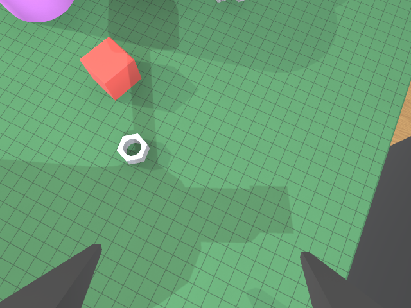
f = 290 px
distance from camera to the nut near 129,142 ... 21.5 centimetres.
distant one of the cube near 111,68, the spot at pixel 15,37 ... The spot at pixel 15,37.
closer: the spot at pixel 296,223 or the spot at pixel 86,17 ... The spot at pixel 296,223.
the spot at pixel 258,239 range from camera ... 20.2 centimetres.
measured depth of the spot at pixel 93,98 ... 23.0 centimetres.
measured depth of the spot at pixel 366,116 ... 22.8 centimetres.
the spot at pixel 338,115 depth estimate ... 22.8 centimetres.
